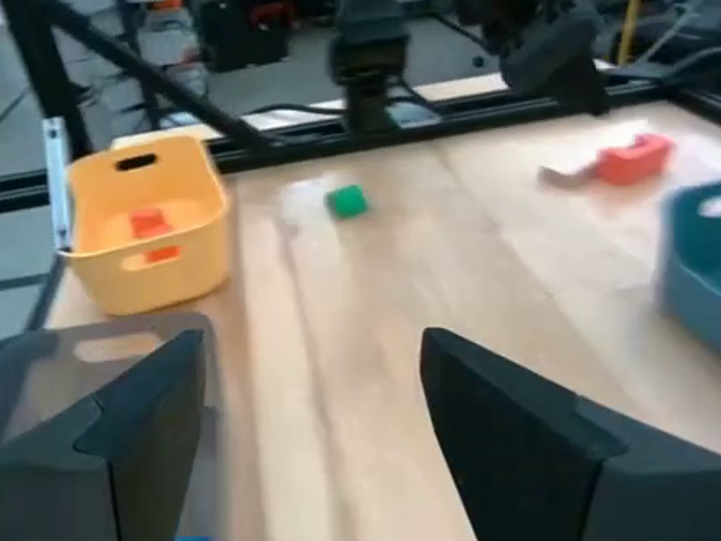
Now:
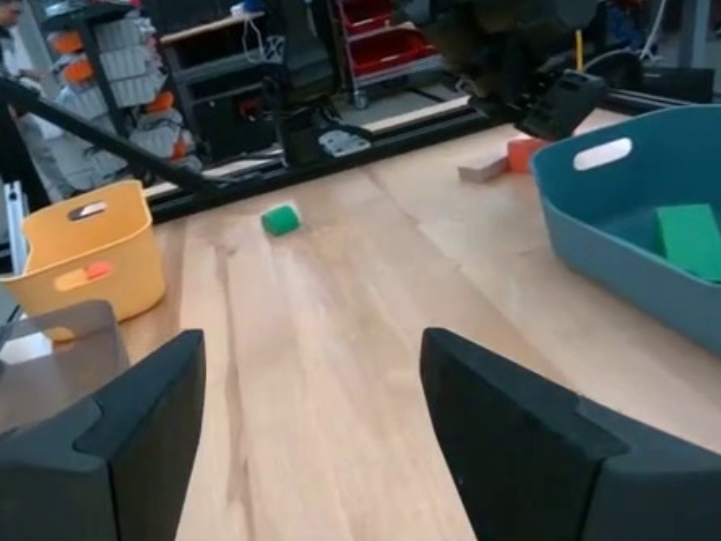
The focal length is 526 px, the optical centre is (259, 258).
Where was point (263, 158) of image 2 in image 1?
[315, 111]
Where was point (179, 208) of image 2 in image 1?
[227, 164]
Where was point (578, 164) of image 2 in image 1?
[705, 210]
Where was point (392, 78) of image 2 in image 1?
[416, 1]
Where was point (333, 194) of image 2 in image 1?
[400, 172]
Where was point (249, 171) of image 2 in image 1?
[304, 129]
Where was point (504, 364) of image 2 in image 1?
on the gripper
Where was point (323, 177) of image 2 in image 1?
[386, 148]
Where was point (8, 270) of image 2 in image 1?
[38, 208]
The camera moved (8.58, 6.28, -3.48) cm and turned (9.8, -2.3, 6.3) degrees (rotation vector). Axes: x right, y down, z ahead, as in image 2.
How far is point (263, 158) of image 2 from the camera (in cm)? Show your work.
In image 1: (315, 111)
Lens distortion: small
Corrected for the turn = (315, 111) rotated by (-9.8, 2.3, -6.3) degrees = (323, 198)
Parallax in x = 323 - 263 = 60 px
Pixels from centre = 323 - 259 = 64 px
Depth = (focal length * move right - pixels from centre * move ahead) / parallax = (526 * 8.58 - 64 * (-3.48)) / 60 = (4513.08 - (-222.72)) / 60 = 4735.8 / 60 = 78.9 cm
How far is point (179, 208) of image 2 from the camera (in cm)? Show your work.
In image 1: (227, 164)
Lens distortion: small
Corrected for the turn = (227, 164) rotated by (-9.8, 2.3, -6.3) degrees = (243, 258)
Parallax in x = 243 - 179 = 64 px
Pixels from centre = 243 - 259 = -16 px
Depth = (focal length * move right - pixels from centre * move ahead) / parallax = (526 * 8.58 - (-16) * (-3.48)) / 64 = (4513.08 - 55.68) / 64 = 4457.4 / 64 = 69.6 cm
